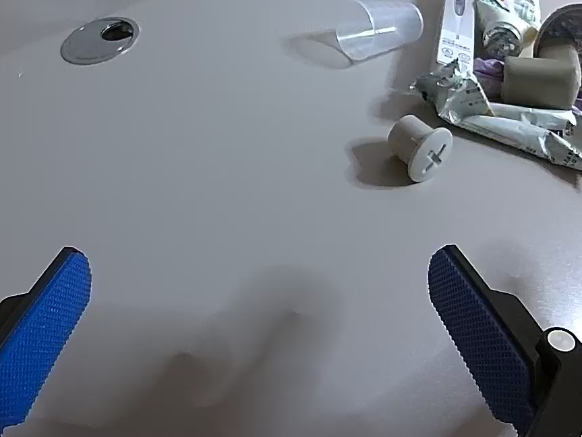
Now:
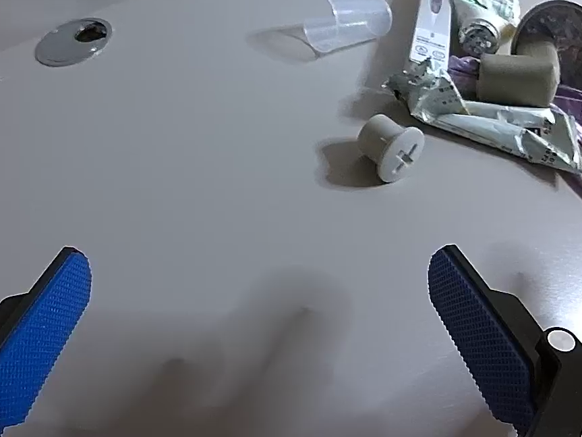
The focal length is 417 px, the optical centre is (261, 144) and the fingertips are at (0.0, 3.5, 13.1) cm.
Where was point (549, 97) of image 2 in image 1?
[571, 100]
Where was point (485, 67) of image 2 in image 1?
[509, 70]
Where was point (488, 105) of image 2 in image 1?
[512, 106]
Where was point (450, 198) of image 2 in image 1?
[475, 198]
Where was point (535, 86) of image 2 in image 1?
[557, 88]
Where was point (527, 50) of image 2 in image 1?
[549, 53]
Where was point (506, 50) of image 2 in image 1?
[529, 53]
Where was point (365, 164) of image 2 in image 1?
[395, 163]
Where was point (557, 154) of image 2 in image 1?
[579, 155]
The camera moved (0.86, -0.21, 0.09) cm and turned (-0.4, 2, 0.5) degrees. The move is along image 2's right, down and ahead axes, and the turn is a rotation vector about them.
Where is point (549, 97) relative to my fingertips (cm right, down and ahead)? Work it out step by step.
Same point in image 1: (571, 100)
Lens distortion: too large to triangulate
Depth ≈ 22.5 cm
Right of the camera ≈ 19.0 cm
Down from the camera ≈ -3.1 cm
From the fingertips = (right, down, depth) - fingertips = (19.0, -3.1, 22.5) - (0.0, 3.5, 13.1) = (19.0, -6.6, 9.4) cm
Between the fingers? no
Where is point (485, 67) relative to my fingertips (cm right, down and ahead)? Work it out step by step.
Same point in image 1: (509, 70)
Lens distortion: too large to triangulate
Depth ≈ 24.0 cm
Right of the camera ≈ 14.6 cm
Down from the camera ≈ -5.0 cm
From the fingertips = (right, down, depth) - fingertips = (14.6, -5.0, 24.0) - (0.0, 3.5, 13.1) = (14.6, -8.5, 10.9) cm
Between the fingers? no
